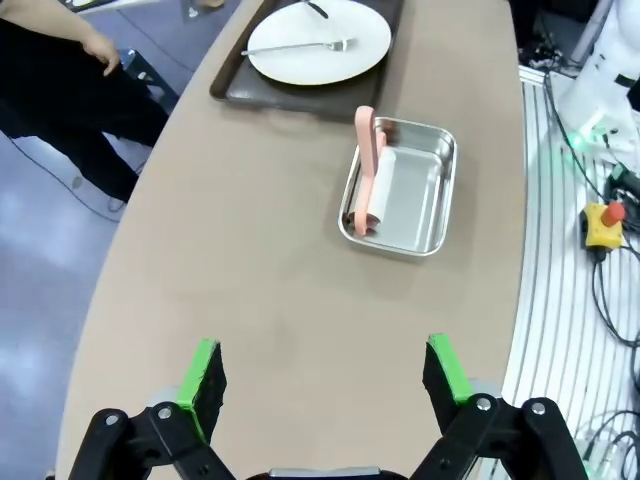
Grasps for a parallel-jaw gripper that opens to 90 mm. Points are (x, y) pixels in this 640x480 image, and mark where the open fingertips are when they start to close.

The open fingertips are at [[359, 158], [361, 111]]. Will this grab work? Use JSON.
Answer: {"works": true}

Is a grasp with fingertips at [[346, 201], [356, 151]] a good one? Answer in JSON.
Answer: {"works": false, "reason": "finger_hits_object"}

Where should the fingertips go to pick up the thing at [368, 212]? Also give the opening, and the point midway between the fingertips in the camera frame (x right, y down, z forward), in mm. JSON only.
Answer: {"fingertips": [[344, 153], [386, 116]], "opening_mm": 65, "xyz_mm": [49, -115, 361]}

